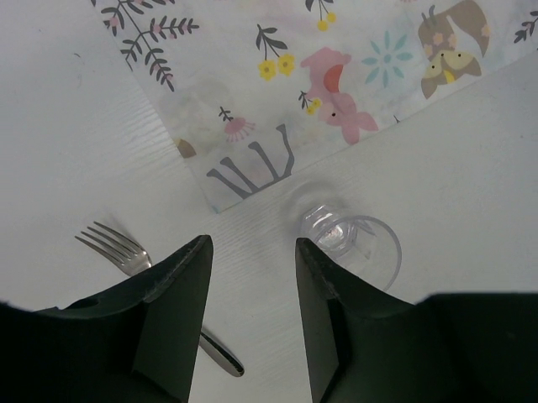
- If the image were rotated by four quarter turns, would the silver fork at 120,249 sit on the left or right?
= left
- Would a small pan to the right move the silver fork at 120,249 closer to the edge of the picture?
= yes
